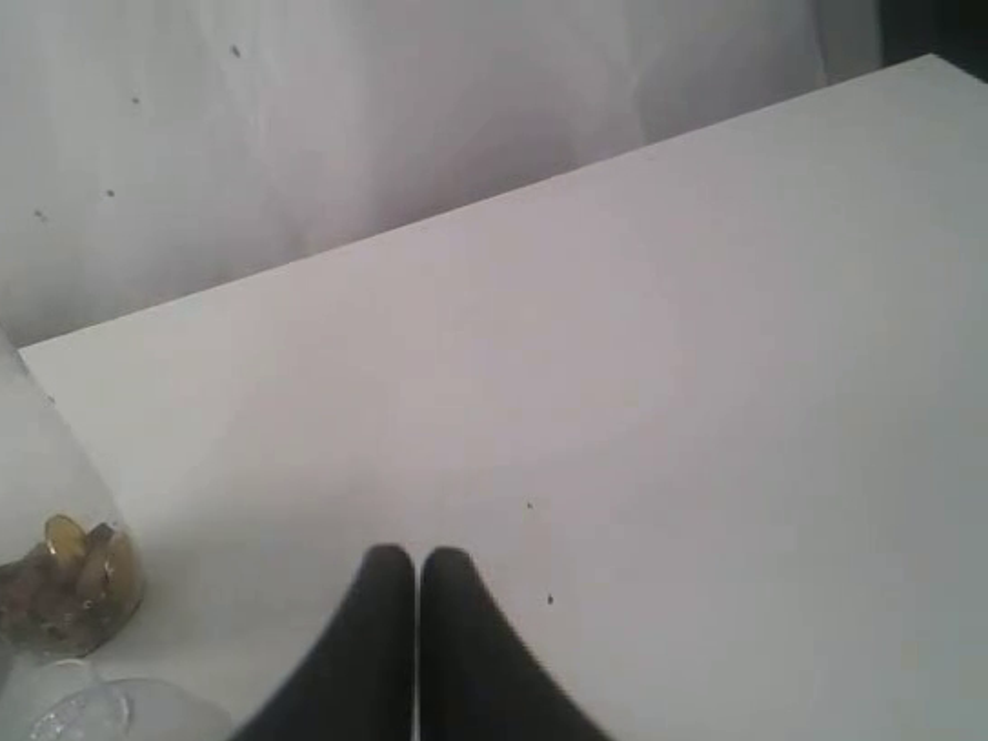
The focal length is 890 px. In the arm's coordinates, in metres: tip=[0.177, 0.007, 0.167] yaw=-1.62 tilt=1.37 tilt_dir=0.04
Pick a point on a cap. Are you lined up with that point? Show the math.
Cap: at (62, 738)
Going straight down, the gripper lands: below the image
Error right in the image ≈ -0.221 m
Error up in the image ≈ 0.161 m
Image right, in the arm's axes = (cos(yaw), sin(yaw)) = (cos(-1.62), sin(-1.62)) = (-0.049, -0.999)
Image up, in the arm's axes = (-sin(yaw), cos(yaw)) = (0.999, -0.049)
Move = error right × image right + error up × image up = -0.221 × (-0.049, -0.999) + 0.161 × (0.999, -0.049) = (0.172, 0.213) m
Goal = tip + move = (0.177, 0.007) + (0.172, 0.213) = (0.349, 0.220) m
Length of the move = √(0.172² + 0.213²) = 0.274 m
Lined up (within 0.02 m)? 0.274 ≥ 0.02, so no
